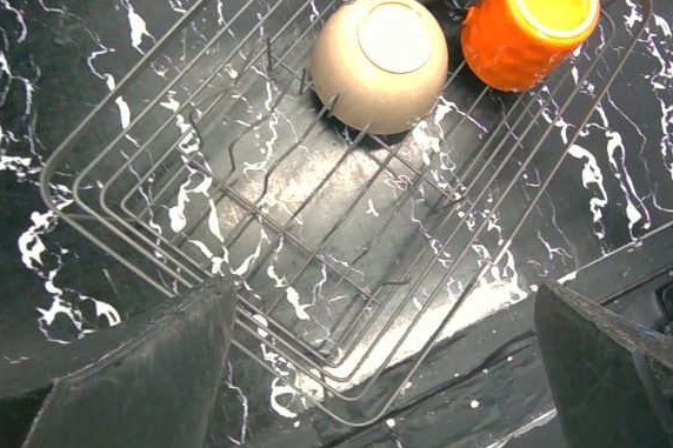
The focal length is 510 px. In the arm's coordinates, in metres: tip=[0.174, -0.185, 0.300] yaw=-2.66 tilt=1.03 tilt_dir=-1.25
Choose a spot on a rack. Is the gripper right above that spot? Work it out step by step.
Rack: pixel (195, 180)
Where the gripper would land: (299, 297)
Offset right in the image ≈ -0.086 m
Offset up in the image ≈ 0.095 m
Image right, in the arm's axes = (cos(yaw), sin(yaw)) = (cos(-2.66), sin(-2.66)) = (-0.886, -0.463)
Image up, in the arm's axes = (-sin(yaw), cos(yaw)) = (0.463, -0.886)
Move = offset right * image right + offset up * image up = -0.086 * (-0.886, -0.463) + 0.095 * (0.463, -0.886) = (0.120, -0.044) m
Goal = tip + move = (0.174, -0.185) + (0.120, -0.044) = (0.294, -0.229) m
Distance to move = sqrt(0.120^2 + (-0.044)^2) = 0.128 m
Lined up (within 0.02 m)? 0.128 >= 0.02, so no
